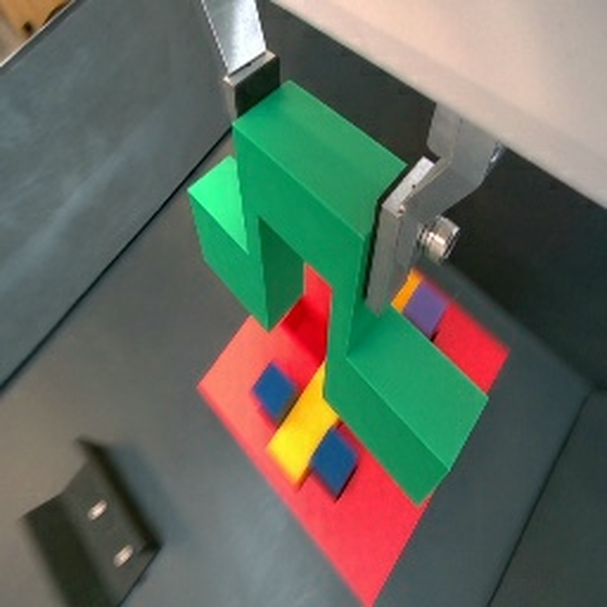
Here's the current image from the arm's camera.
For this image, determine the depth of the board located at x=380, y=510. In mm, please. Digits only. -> 343
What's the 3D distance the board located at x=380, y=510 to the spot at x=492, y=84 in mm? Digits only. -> 331
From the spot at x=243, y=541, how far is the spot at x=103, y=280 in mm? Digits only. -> 325
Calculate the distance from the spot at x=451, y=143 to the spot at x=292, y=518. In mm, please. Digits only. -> 369
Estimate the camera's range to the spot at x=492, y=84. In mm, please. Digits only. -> 65
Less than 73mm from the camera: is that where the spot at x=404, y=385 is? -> No.
